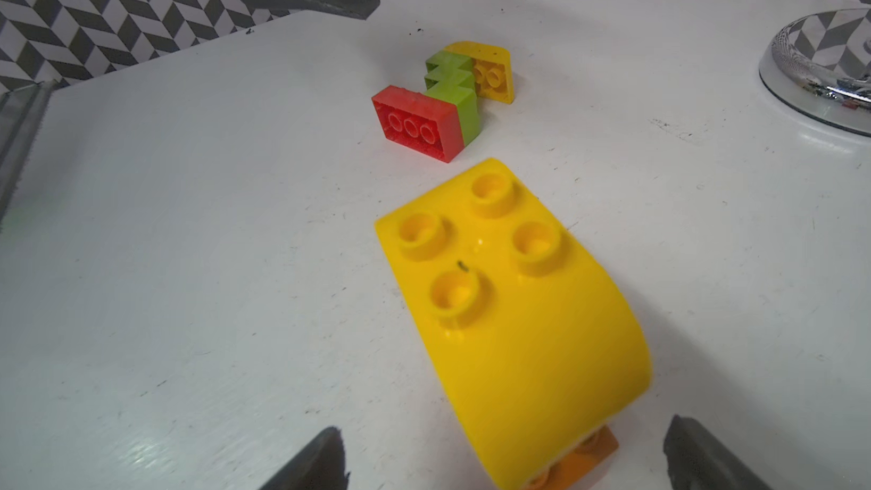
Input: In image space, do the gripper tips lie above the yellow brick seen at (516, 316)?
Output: no
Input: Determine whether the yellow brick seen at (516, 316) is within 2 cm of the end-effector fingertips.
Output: no
